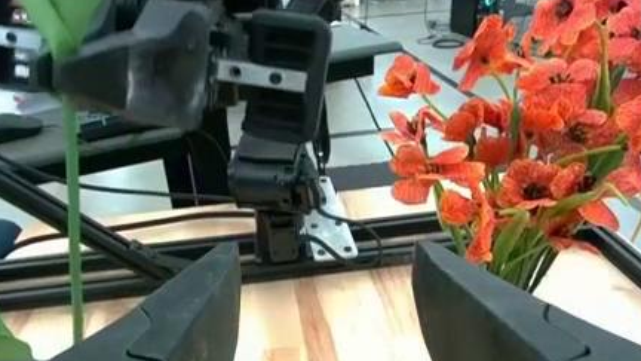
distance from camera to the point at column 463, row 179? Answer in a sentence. The point at column 463, row 179 sits 0.223 m from the camera.
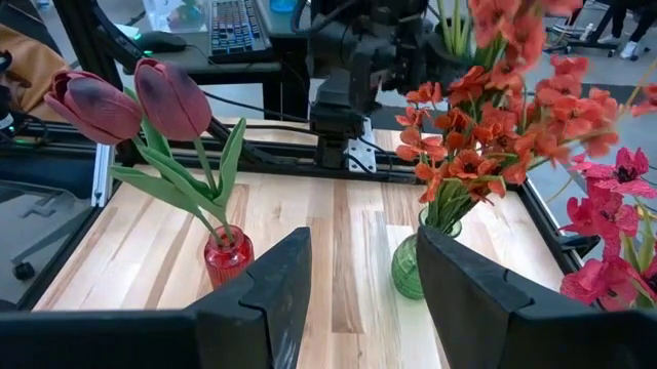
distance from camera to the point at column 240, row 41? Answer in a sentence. The point at column 240, row 41 sits 0.824 m from the camera.
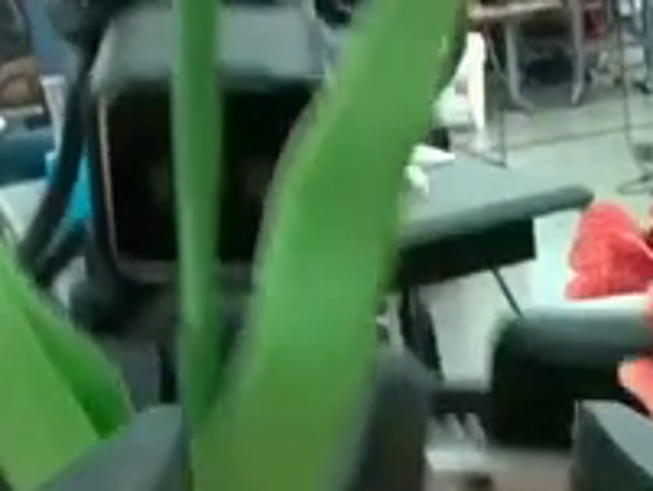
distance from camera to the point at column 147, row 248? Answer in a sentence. The point at column 147, row 248 sits 0.211 m from the camera.
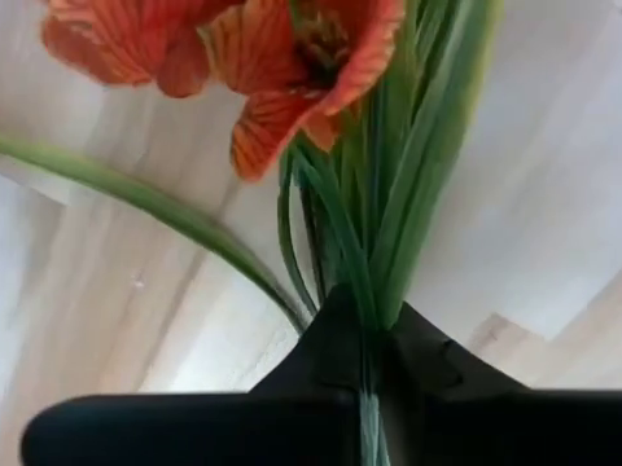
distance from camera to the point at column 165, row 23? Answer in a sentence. The point at column 165, row 23 sits 0.079 m from the camera.
